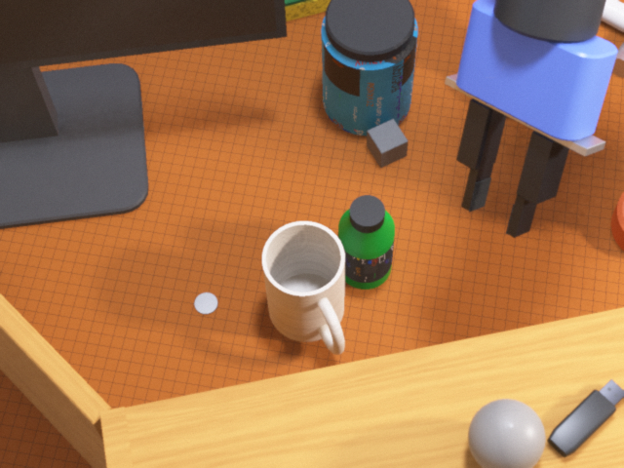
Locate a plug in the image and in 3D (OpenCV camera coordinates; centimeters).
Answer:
(585, 419), at (15.6, 10.6, 68.0)

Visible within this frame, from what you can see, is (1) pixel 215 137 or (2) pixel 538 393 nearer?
(2) pixel 538 393

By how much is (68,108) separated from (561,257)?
497 mm

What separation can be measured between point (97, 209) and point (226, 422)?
0.471m

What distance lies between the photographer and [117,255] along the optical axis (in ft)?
3.632

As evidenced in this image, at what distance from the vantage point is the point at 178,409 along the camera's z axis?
698 mm

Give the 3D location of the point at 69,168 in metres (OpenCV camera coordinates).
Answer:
(-0.232, -0.063, 1.139)

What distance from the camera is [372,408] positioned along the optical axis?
696 millimetres

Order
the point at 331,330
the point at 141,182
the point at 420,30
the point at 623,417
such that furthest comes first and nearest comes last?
1. the point at 420,30
2. the point at 141,182
3. the point at 331,330
4. the point at 623,417

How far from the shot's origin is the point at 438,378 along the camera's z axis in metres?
0.703

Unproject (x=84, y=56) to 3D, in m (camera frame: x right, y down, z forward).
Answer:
(-0.198, -0.155, 1.033)

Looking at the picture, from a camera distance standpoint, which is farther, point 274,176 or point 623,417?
point 274,176

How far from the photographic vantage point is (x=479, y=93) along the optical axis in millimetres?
790

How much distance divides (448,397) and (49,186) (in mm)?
562

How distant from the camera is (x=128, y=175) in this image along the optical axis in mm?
1134

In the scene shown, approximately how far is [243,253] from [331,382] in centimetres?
41.5

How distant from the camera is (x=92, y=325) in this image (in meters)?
1.076

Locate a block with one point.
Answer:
(387, 143)

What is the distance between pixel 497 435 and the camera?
0.645 m
